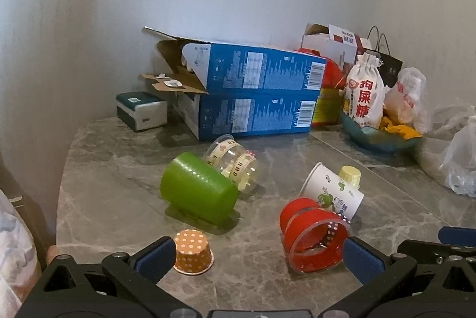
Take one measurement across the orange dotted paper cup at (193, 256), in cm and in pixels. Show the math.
True span ≈ 5.0 cm
Edges: (193, 229), (193, 275)
Span in the image = 275 − 229 = 46 px
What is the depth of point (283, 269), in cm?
28.3
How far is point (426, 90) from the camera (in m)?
0.543
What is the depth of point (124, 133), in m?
0.535
